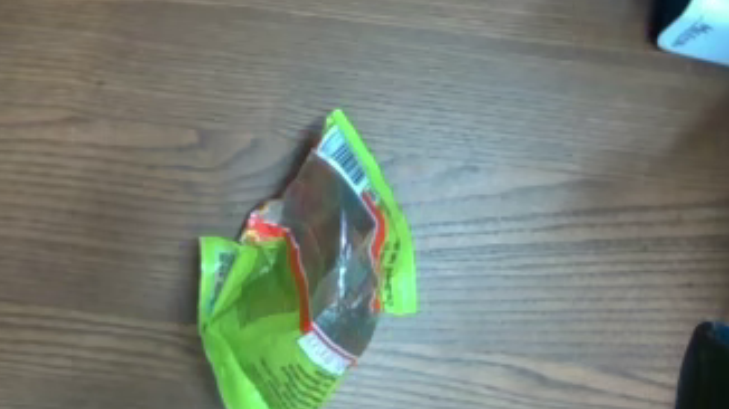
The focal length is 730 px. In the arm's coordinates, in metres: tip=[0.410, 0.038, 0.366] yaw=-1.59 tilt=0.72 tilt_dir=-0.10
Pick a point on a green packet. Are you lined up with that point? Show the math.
Green packet: at (303, 280)
Going straight down, the gripper lands at: (243, 314)
Gap right in the picture ≈ 0.032 m
Gap up in the picture ≈ 0.020 m
Picture right, in the arm's axes = (cos(yaw), sin(yaw)) = (cos(-1.59), sin(-1.59)) = (-0.019, -1.000)
Picture up, in the arm's axes = (-sin(yaw), cos(yaw)) = (1.000, -0.019)
Move = gap right × picture right + gap up × picture up = 0.032 × (-0.019, -1.000) + 0.020 × (1.000, -0.019) = (0.019, -0.032) m
Goal = tip + move = (0.410, 0.038) + (0.019, -0.032) = (0.429, 0.006) m
Length of the move = √(0.019² + (-0.032)²) = 0.037 m
Lined up (within 0.02 m)? 0.037 ≥ 0.02, so no
